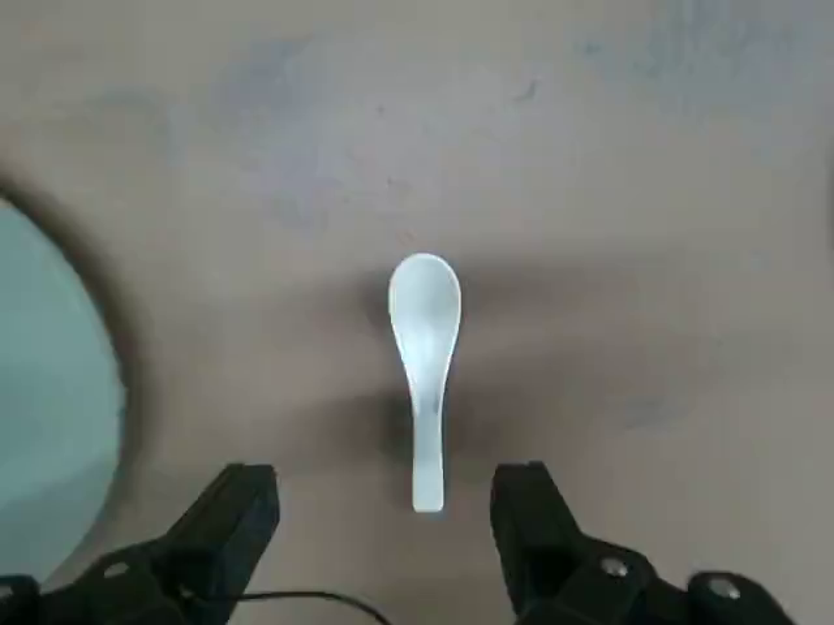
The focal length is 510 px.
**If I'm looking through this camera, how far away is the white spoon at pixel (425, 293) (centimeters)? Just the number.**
25.5

